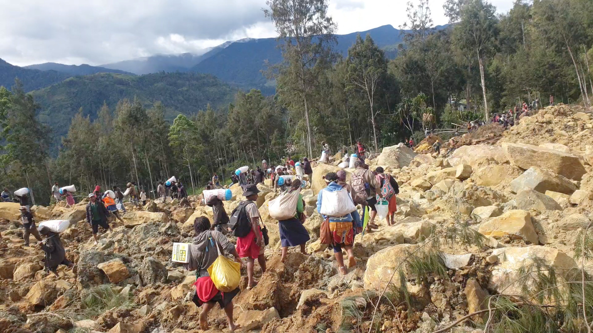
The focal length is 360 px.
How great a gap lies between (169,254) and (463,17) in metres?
28.4

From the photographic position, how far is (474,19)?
26.8 metres

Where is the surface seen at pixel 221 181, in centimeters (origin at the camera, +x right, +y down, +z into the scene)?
(-809, 163, 3894)

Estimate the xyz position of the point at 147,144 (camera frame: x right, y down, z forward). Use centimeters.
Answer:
(-1447, -216, 3503)

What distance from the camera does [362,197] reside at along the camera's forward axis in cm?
587

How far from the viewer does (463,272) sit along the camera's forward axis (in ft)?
11.4

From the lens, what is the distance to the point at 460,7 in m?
39.1

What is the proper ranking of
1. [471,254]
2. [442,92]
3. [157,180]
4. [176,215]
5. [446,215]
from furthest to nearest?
[157,180]
[442,92]
[176,215]
[446,215]
[471,254]

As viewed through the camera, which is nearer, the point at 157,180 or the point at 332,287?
the point at 332,287

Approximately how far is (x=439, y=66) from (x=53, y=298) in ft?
106

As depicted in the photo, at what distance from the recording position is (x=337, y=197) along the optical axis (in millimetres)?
4434

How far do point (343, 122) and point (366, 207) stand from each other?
24.4m

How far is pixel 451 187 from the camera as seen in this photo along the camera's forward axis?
8.79 metres

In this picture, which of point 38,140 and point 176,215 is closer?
point 176,215

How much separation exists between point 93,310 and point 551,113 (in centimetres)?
1808

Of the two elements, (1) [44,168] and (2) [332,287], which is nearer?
(2) [332,287]

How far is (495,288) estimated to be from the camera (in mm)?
3379

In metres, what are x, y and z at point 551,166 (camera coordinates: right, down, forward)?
(6.29, -0.01, 8.91)

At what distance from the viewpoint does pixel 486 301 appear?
310 centimetres

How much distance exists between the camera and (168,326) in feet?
13.9

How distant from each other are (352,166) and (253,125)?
85.6 ft

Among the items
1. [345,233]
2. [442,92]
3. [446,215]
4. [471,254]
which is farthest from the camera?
[442,92]

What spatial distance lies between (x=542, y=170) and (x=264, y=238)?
674 centimetres
